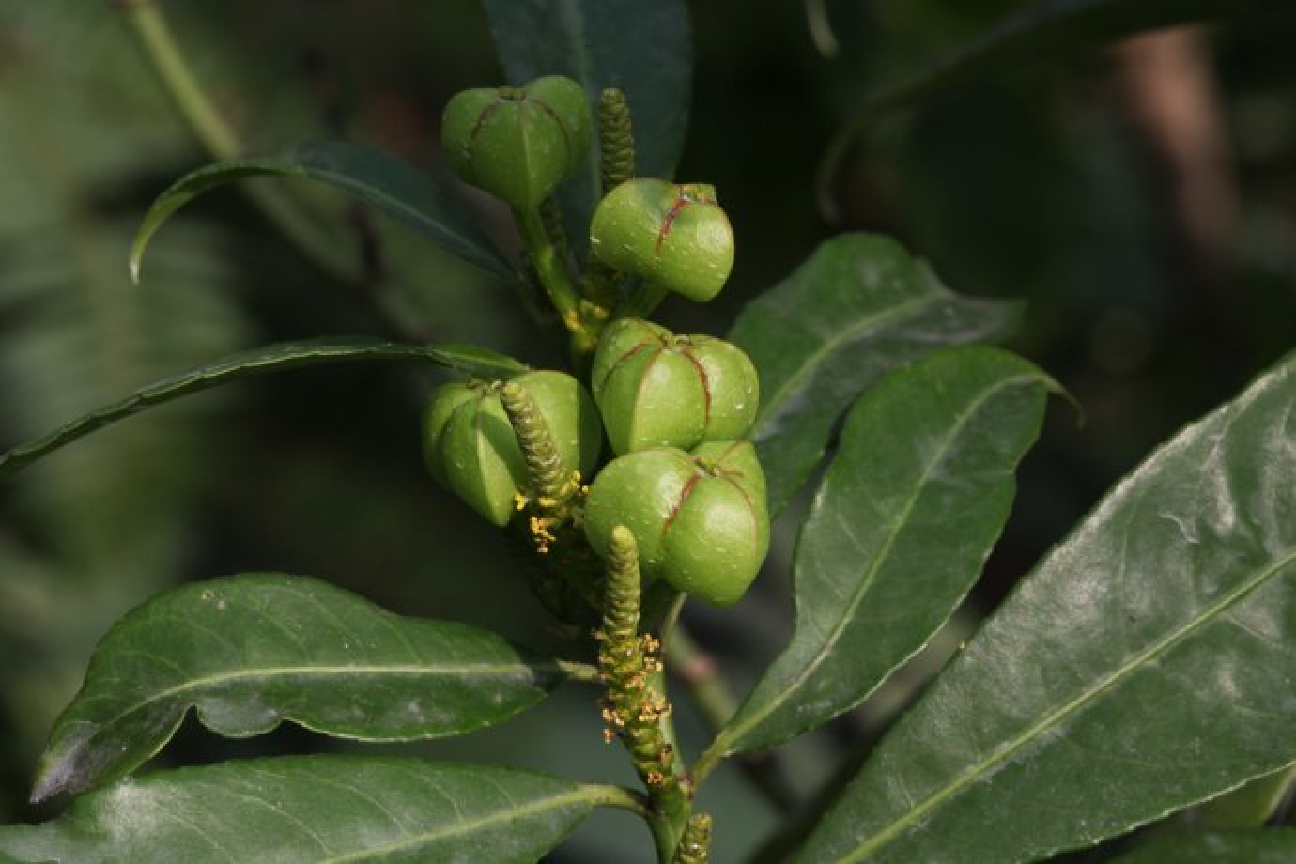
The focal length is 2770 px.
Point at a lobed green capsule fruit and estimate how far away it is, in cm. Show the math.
Position in the image: (688, 515)
Edges: (592, 485), (769, 543)
Size in the image = √((769 - 592)² + (543 - 485)²) = 186 px
Actual size ≈ 1.2 cm
Depth = focal length · actual size / size in the image = 2770 · 1.2 / 186 = 17.9 cm
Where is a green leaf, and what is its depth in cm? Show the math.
Position in the image: (280, 675)
Edges: (77, 694), (555, 663)
Size in the image = √((555 - 77)² + (694 - 663)²) = 479 px
Actual size ≈ 3.2 cm
Depth = focal length · actual size / size in the image = 2770 · 3.2 / 479 = 18.5 cm
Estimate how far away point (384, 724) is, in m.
0.188
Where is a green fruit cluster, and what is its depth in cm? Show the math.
Position in the image: (630, 367)
Edges: (528, 85), (678, 588)
Size in the image = √((678 - 528)² + (588 - 85)²) = 525 px
Actual size ≈ 3.5 cm
Depth = focal length · actual size / size in the image = 2770 · 3.5 / 525 = 18.5 cm
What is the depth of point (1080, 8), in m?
0.246
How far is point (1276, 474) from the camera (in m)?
0.192
